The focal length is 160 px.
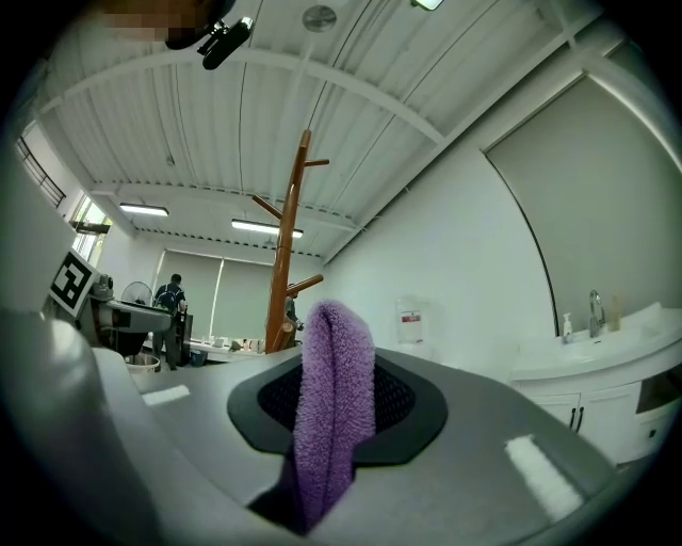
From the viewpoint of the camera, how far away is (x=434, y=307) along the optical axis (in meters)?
1.43

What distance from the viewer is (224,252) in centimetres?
340.0

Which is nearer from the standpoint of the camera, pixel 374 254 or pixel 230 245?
pixel 374 254

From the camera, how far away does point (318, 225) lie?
9.744 feet

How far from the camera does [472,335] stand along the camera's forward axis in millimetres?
1041

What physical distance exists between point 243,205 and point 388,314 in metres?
2.55

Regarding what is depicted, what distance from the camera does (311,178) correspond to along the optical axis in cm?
195.6

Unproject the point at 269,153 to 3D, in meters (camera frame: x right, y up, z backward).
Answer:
(-0.850, 1.338, -1.541)

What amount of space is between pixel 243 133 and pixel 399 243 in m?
2.24

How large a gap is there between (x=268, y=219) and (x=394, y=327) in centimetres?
273.2

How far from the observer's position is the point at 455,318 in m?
1.21

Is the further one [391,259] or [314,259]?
[314,259]

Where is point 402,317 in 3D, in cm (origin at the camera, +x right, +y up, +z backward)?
(57.5, -47.0, -145.8)

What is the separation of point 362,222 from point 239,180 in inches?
77.10

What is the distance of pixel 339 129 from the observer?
134.2cm

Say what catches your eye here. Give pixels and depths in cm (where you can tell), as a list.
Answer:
- cloth [333, 406]
- pole [285, 246]: 31.4 cm

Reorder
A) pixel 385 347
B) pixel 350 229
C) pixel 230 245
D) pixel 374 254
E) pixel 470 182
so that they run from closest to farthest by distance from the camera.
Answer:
pixel 470 182 → pixel 385 347 → pixel 374 254 → pixel 350 229 → pixel 230 245

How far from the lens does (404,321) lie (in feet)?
4.73
